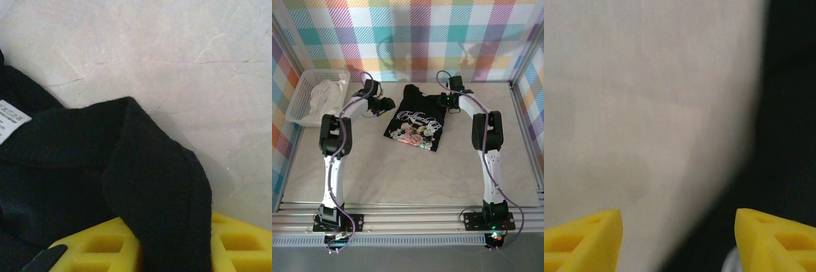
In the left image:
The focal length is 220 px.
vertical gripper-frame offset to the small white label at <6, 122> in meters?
0.026 m up
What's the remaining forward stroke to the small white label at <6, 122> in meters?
approx. 0.044 m
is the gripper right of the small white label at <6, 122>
yes
